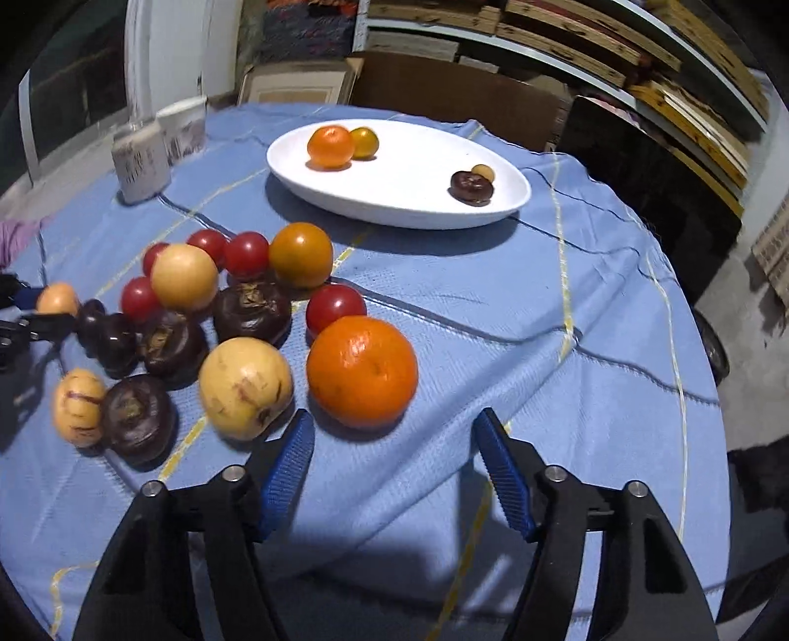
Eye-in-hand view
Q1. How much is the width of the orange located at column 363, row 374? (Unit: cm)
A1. Close to 4.4 centimeters.

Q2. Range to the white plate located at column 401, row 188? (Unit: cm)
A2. 25.9 centimeters from the camera.

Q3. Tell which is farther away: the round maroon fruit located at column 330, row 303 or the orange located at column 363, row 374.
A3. It's the round maroon fruit.

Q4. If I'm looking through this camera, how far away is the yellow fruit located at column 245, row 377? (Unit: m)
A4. It's roughly 0.098 meters from the lens.

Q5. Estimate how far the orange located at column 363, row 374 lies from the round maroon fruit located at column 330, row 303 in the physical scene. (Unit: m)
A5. Somewhere around 0.047 meters.

